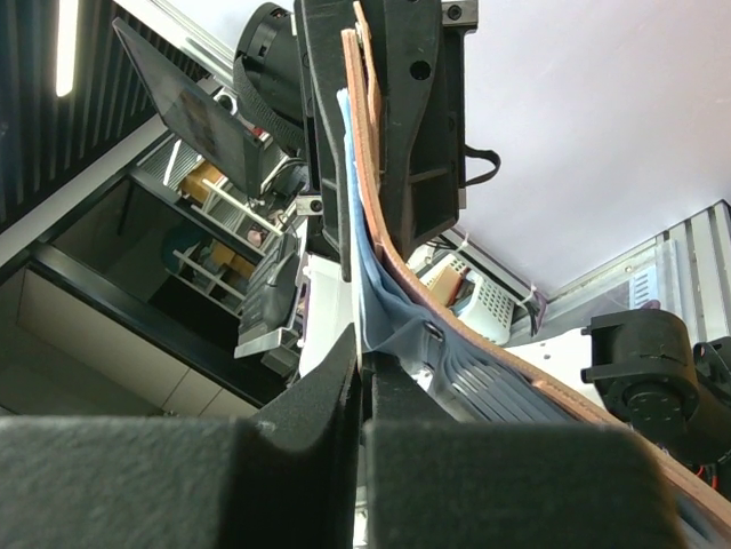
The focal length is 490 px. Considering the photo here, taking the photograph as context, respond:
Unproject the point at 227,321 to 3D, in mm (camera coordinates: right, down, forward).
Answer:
(-1237, 428, 4508)

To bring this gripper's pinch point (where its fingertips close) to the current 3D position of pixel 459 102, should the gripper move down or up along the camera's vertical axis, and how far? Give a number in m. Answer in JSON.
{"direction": "up", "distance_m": 0.093}

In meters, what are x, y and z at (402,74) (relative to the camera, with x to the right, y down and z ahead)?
(0.014, -0.074, 0.180)

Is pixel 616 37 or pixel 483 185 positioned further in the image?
pixel 483 185

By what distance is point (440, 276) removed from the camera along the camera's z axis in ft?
3.18

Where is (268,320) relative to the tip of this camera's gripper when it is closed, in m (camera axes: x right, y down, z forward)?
(-0.118, 0.038, 0.458)

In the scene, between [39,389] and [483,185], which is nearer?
[483,185]

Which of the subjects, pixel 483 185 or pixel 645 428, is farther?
pixel 483 185

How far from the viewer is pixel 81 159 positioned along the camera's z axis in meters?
4.00

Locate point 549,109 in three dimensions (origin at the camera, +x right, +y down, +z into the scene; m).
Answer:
(0.222, -0.198, 0.576)

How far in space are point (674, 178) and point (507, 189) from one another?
203 millimetres

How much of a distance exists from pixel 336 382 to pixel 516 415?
0.04m

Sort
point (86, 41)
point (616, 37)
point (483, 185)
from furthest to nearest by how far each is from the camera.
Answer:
point (86, 41), point (483, 185), point (616, 37)

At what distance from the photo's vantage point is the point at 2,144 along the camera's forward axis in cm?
308.5

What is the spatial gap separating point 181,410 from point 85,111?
8.053ft

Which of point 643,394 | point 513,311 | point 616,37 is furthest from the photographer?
point 513,311

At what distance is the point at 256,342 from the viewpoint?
28.44 inches

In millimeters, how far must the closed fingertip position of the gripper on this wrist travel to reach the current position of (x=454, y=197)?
88

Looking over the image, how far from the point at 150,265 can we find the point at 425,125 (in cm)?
470.0

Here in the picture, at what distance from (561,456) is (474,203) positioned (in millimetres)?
702

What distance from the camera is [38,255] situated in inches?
147.40

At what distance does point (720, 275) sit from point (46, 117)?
151.79 inches

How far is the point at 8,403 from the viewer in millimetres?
3819

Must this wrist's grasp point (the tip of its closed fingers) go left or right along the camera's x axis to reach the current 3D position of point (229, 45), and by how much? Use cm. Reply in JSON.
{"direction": "left", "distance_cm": 18.7}

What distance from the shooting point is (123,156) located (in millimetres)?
4241

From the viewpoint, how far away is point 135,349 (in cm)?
399.6

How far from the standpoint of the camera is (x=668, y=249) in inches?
23.64
